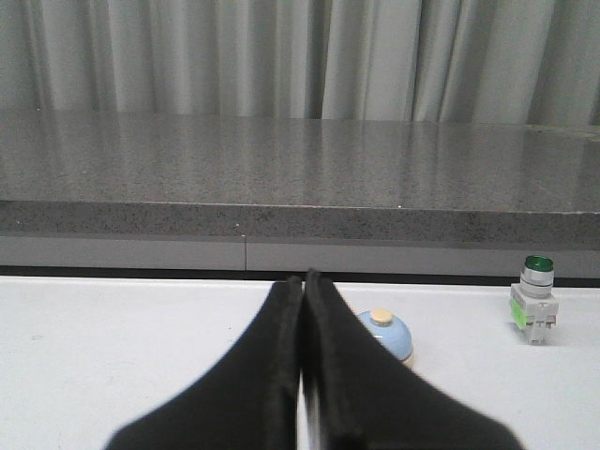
**Under 260 millimeters from the camera, the bell at pixel (387, 334)? Reply YES or NO.**
NO

**Which is further into the scene, the surface at (376, 29) or the surface at (281, 202)?**
surface at (376, 29)

**Please verify whether the lens is less than 900 millimeters from the surface at (581, 347). Reply YES or NO.**
YES

**Seen from the camera, which is farther off, the surface at (544, 35) or the surface at (286, 343)?**
surface at (544, 35)

**Could you estimate how far the surface at (582, 367) is from the camera, in mm? Digits only.**
414

**Guess how far the surface at (582, 71) is from the lens. (Unit: mm) Digits only.**
1139

**Q: distance between the bell at pixel (387, 334) and the surface at (582, 71), in mm? Digits only.**
1059

**Compute the norm of the vector from the surface at (581, 347) to the surface at (286, 343). (Unit: mm) Digits only.**
457

